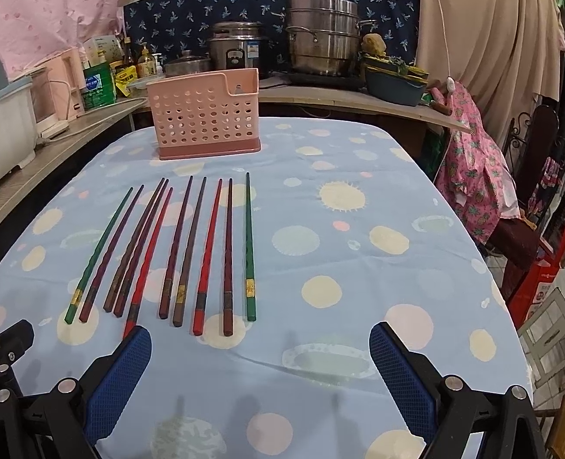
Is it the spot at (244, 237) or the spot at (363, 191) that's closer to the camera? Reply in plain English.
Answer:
The spot at (244, 237).
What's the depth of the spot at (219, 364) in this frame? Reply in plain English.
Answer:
I'd estimate 177mm.
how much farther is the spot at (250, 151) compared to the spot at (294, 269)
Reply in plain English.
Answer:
Around 207mm, I think.
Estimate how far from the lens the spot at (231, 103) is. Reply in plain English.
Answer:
The spot at (231, 103) sits about 403mm away.
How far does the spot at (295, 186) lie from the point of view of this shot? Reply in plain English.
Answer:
Maybe 367mm.
